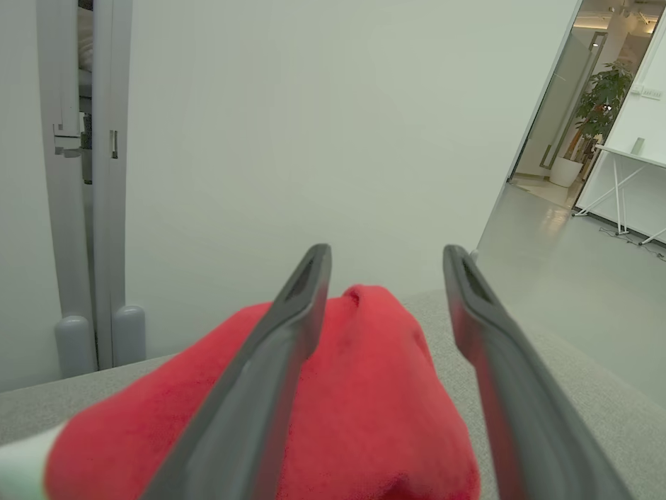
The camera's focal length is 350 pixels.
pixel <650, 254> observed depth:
2.476 metres
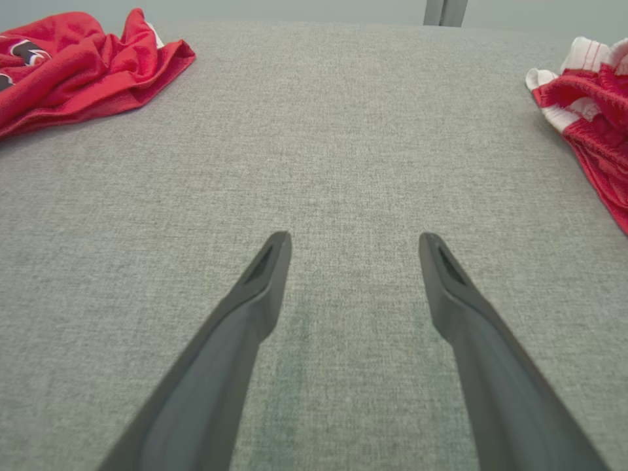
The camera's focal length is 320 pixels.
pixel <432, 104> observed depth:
0.204 metres
